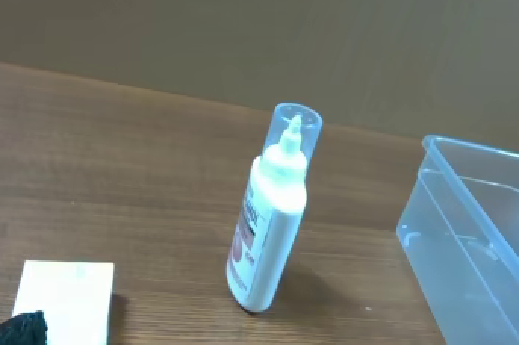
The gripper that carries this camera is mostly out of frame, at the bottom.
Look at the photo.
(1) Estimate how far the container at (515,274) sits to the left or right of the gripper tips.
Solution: Right: 5.2 in
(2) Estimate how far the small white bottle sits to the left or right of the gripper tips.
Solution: Left: 0.3 in
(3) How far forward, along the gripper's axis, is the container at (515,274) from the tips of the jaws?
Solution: 6.2 in
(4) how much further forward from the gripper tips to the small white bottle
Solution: 7.1 in
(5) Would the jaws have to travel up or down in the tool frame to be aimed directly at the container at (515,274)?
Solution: Down
